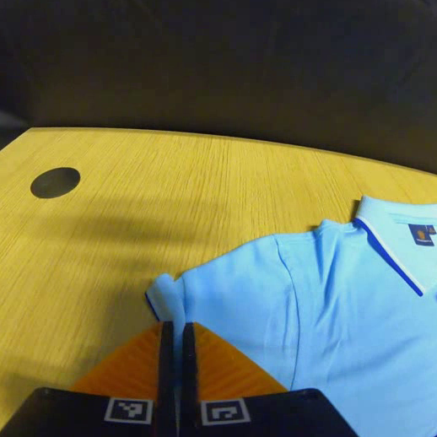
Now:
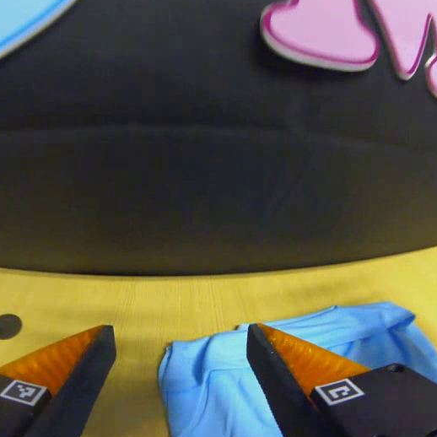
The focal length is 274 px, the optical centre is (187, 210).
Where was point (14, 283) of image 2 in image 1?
[71, 141]
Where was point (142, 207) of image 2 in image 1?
[285, 29]
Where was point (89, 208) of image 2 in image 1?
[223, 20]
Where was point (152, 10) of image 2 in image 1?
out of view
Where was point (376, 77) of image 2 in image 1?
out of view
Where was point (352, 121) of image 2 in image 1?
out of view
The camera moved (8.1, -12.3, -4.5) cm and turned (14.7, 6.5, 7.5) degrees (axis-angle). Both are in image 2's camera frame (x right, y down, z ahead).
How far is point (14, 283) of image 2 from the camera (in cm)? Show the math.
Match in image 1: (71, 141)
Lens distortion: too large to triangulate
Estimated depth ≈ 34.0 cm
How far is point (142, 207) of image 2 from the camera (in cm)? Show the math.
Match in image 1: (285, 29)
Lens distortion: too large to triangulate
Estimated depth ≈ 25.2 cm
